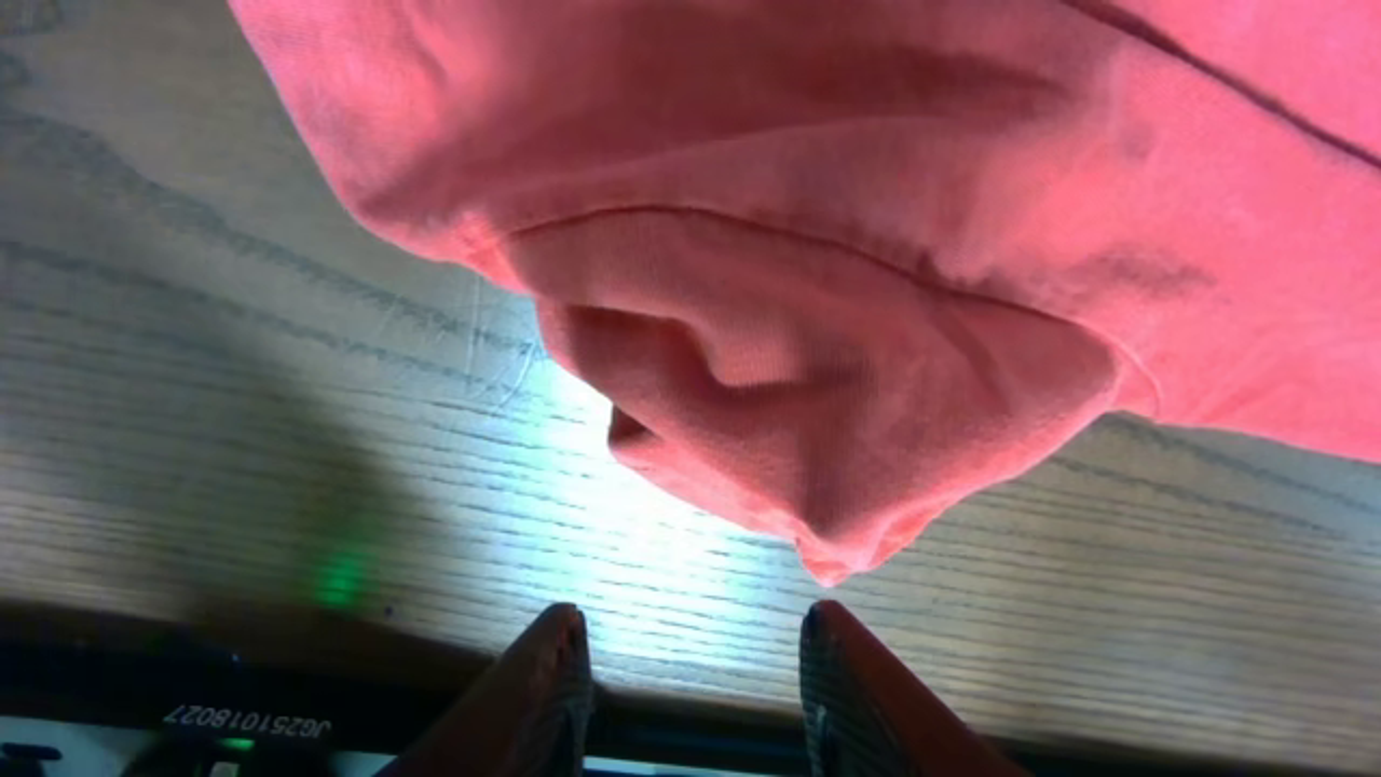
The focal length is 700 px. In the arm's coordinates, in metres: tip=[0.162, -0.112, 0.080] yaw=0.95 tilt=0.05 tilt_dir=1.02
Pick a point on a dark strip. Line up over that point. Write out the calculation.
Dark strip: at (227, 730)
Going straight down, the gripper lands at: (678, 394)
Gap right in the image ~ -0.129 m
Gap up in the image ~ -0.106 m
Image right, in the arm's axes = (cos(yaw), sin(yaw)) = (cos(0.95), sin(0.95)) = (0.582, 0.813)
Image up, in the arm's axes = (-sin(yaw), cos(yaw)) = (-0.813, 0.582)
Move = gap right * image right + gap up * image up = -0.129 * (0.582, 0.813) + (-0.106) * (-0.813, 0.582) = (0.011, -0.167) m
Goal = tip + move = (0.162, -0.112) + (0.011, -0.167) = (0.173, -0.279) m
Length of the move = sqrt(0.011**2 + (-0.167)**2) = 0.167 m
Already lined up (within 0.02 m)? 0.167 >= 0.02, so no
